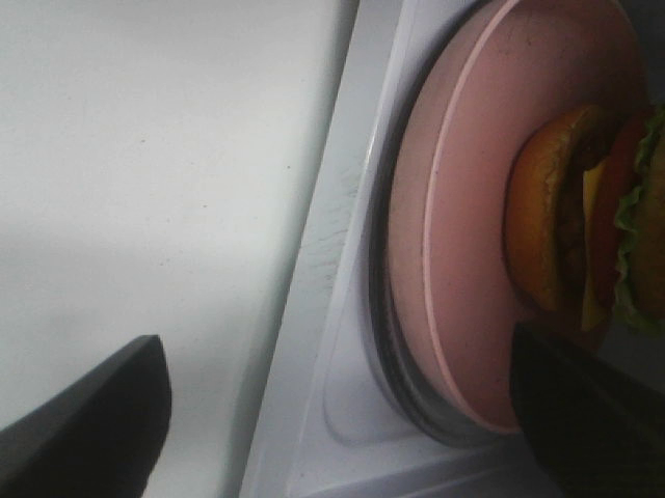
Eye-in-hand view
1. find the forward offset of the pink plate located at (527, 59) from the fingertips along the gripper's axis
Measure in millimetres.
169 millimetres
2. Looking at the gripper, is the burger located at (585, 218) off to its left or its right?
right
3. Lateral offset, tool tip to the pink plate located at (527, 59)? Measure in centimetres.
right 9.2 centimetres
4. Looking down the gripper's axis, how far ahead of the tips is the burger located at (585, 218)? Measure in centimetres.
11.3 centimetres
